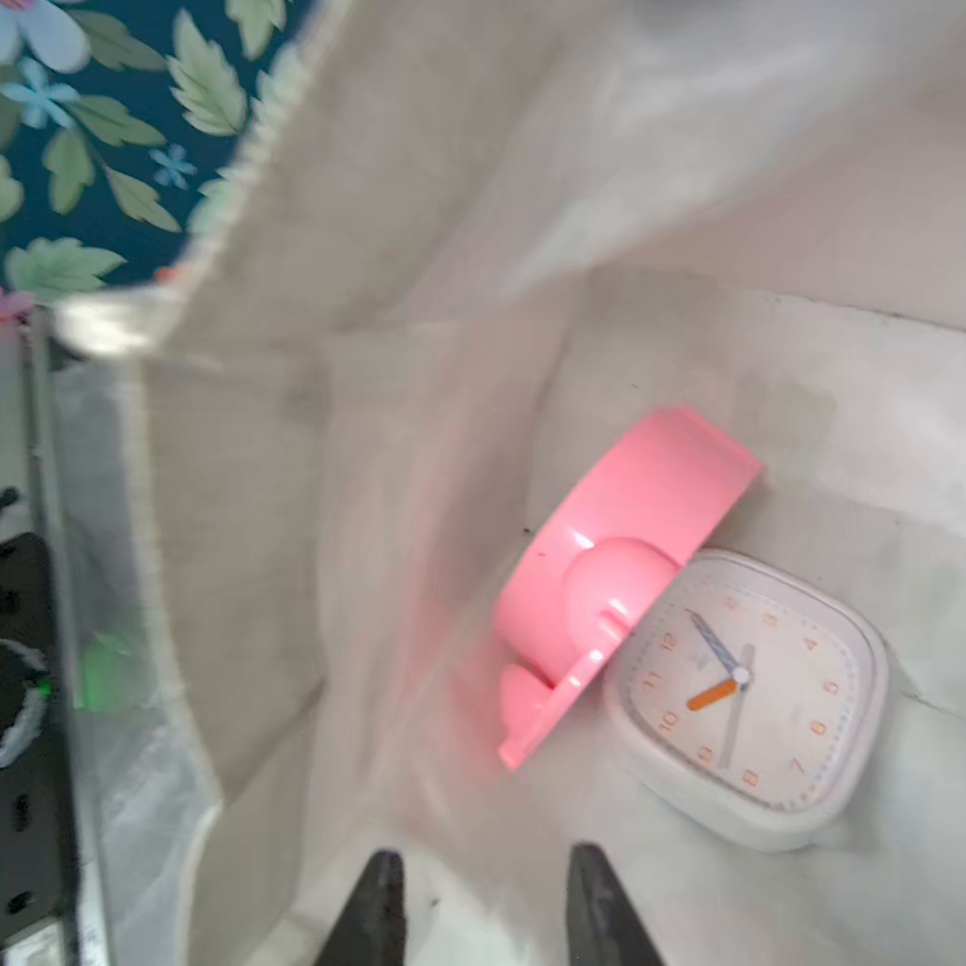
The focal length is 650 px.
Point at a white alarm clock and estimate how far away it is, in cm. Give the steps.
Location: (749, 670)
Opposite edges: (683, 811), (815, 588)
Span in pixels = √((815 - 683)² + (811 - 588)²) = 259 px
True span ≈ 9.5 cm
Distance = focal length · true span / span in pixels = 650 · 9.5 / 259 = 23.8 cm
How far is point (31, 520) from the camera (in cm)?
40.3
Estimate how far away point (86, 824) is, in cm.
29.8
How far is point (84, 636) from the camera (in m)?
0.354
